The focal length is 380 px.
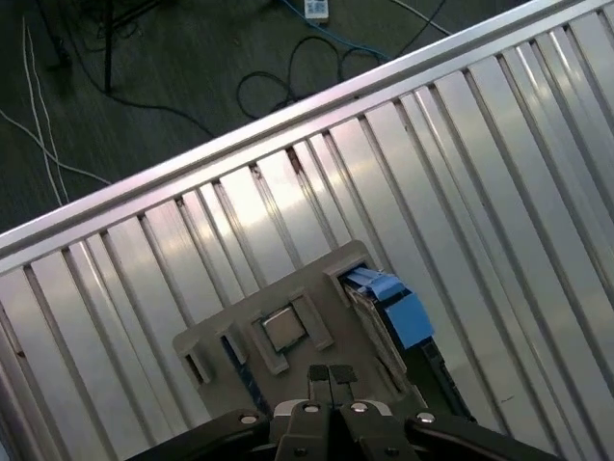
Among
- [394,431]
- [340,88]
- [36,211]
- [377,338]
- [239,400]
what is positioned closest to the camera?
[394,431]

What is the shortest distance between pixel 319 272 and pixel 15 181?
1.268 m

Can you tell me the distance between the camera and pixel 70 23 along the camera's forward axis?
1209mm

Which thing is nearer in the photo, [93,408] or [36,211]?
[93,408]

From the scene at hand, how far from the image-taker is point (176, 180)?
0.383 meters

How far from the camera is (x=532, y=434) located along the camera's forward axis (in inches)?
14.92

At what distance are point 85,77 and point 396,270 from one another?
1.265m

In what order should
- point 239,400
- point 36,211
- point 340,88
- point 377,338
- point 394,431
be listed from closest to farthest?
point 394,431
point 377,338
point 239,400
point 340,88
point 36,211

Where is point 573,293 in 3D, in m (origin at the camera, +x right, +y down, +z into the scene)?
(0.272, 0.065, 0.388)

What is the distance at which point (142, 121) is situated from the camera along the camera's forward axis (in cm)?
121.3

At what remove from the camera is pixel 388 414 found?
114 mm

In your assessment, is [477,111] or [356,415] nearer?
[356,415]

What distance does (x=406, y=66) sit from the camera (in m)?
0.390

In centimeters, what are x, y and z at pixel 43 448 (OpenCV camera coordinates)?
(-25.2, 20.9, 35.8)

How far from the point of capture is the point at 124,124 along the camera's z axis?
121.1 cm

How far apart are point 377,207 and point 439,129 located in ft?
0.338

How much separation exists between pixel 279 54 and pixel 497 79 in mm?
987

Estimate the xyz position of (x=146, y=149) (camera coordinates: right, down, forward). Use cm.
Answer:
(-50.9, -25.6, 121.2)

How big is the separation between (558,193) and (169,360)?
0.427 metres

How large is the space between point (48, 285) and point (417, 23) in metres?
1.338

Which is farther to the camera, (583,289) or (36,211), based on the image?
(36,211)

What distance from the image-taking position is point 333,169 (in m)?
0.384

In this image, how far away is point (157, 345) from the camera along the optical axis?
370 millimetres
